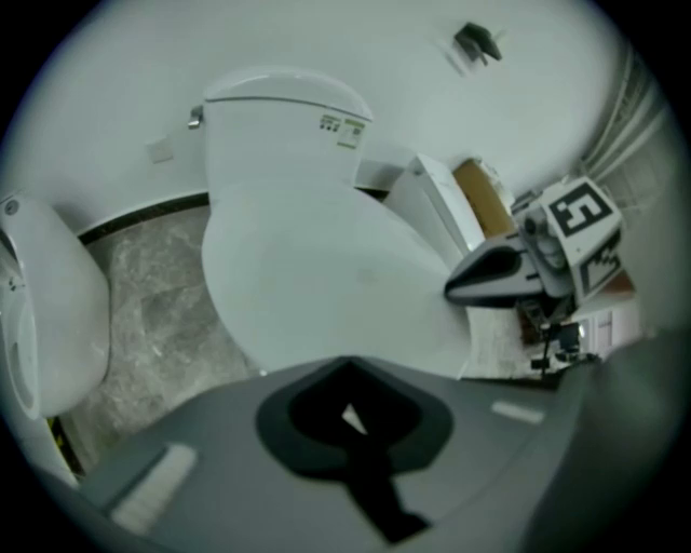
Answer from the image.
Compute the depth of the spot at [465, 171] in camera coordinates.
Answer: 98.3 centimetres
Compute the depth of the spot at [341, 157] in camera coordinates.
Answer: 36.5 centimetres
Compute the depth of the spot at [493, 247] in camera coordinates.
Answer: 15.0 centimetres
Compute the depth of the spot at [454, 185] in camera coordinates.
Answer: 77.4 centimetres
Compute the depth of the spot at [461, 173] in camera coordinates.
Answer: 101.9 centimetres
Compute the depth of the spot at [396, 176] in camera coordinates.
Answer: 97.9 centimetres
